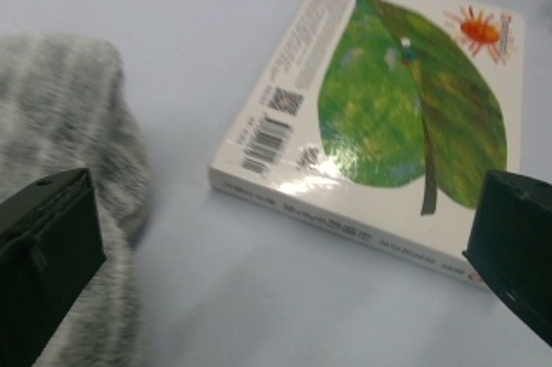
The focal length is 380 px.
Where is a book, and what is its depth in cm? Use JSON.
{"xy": [376, 123], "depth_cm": 17.8}
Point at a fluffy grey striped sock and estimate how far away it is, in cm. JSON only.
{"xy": [12, 115], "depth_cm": 12.0}
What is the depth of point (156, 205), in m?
0.170
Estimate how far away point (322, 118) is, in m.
0.178
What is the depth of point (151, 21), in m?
0.230
